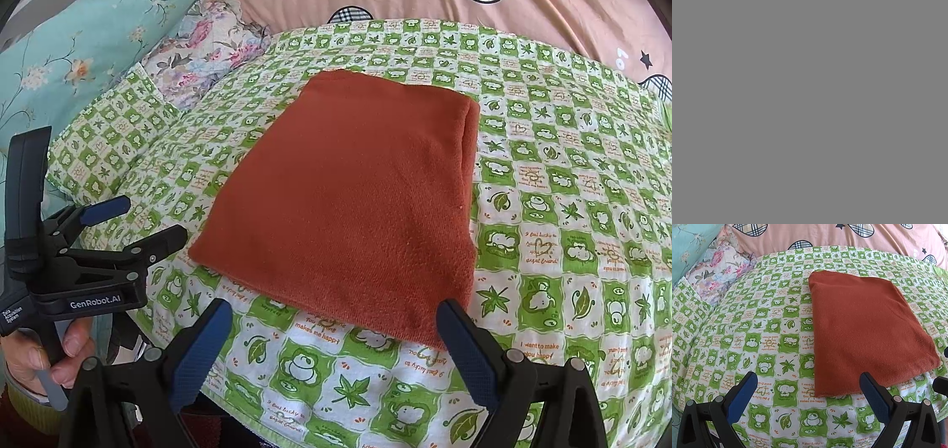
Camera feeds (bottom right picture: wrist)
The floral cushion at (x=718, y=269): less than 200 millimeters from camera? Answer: Nope
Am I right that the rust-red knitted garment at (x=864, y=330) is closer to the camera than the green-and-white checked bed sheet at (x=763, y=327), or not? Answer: Yep
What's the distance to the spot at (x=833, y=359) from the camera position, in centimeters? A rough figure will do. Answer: 17 centimeters
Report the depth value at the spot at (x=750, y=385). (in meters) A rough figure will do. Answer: 0.09 meters
